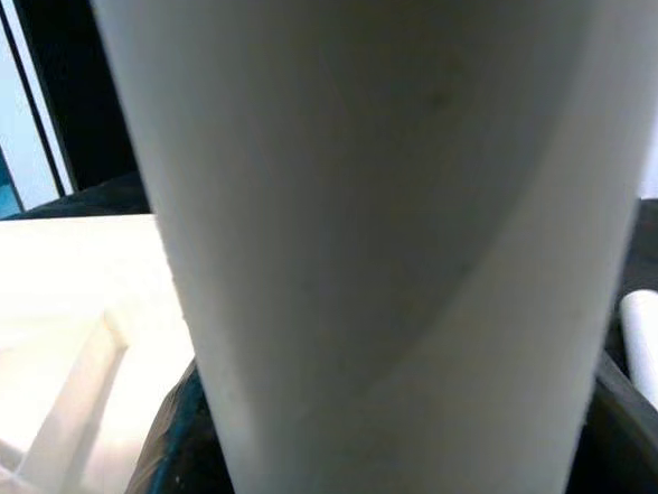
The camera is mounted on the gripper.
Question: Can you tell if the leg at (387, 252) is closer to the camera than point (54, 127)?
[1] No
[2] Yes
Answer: 2

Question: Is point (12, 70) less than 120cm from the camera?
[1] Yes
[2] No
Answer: 1

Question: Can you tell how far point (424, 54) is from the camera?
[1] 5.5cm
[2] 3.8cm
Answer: 2

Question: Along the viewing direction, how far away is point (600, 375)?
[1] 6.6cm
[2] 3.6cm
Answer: 1

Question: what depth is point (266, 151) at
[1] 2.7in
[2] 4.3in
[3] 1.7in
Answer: 3

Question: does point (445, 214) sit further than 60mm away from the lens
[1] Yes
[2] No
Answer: 2

